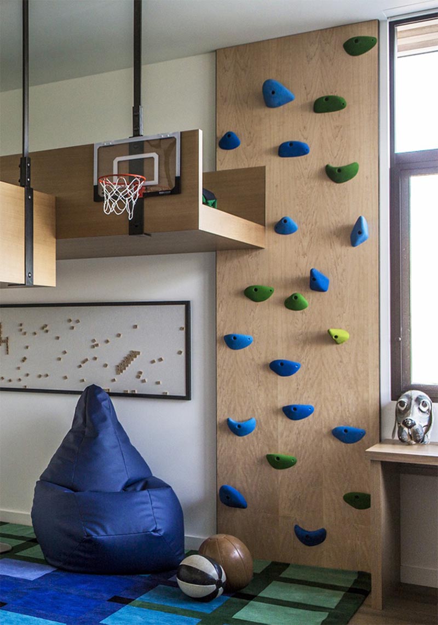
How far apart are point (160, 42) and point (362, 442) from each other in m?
2.61

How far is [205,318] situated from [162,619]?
5.75 feet

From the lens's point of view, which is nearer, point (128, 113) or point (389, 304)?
point (389, 304)

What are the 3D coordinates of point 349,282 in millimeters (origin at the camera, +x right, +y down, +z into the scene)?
(728, -168, 3785)

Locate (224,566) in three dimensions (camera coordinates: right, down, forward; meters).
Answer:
(0.03, 1.26, 3.37)

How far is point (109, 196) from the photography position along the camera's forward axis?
323 centimetres

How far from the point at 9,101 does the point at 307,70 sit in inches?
90.6

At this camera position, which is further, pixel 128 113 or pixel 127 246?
pixel 128 113

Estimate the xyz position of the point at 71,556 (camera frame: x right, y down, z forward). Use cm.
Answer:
(-80, 132, 367)

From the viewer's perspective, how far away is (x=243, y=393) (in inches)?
158

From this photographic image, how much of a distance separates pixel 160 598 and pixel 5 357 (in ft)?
7.32

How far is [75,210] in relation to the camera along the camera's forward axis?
336 cm

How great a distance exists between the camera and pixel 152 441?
431cm

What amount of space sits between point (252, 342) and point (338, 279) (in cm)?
62

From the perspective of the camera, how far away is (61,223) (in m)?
3.41

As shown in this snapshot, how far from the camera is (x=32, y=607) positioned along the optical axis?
3213 millimetres

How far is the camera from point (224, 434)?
13.3 feet

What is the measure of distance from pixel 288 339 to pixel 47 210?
1519mm

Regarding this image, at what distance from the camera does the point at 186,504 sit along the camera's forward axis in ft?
13.8

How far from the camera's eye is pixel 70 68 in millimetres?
4480

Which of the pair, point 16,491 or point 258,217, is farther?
point 16,491
